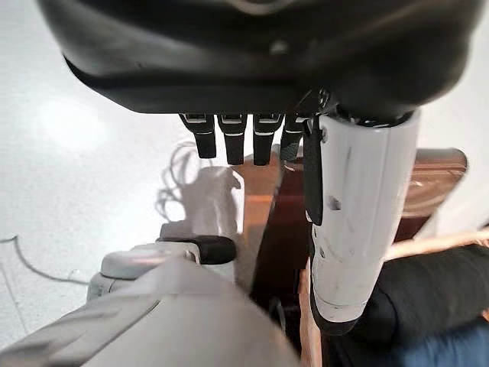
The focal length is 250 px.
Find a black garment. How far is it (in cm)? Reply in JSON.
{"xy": [425, 294], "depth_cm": 23.9}
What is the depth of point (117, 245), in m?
0.536
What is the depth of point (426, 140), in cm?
77.0
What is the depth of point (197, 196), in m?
0.586
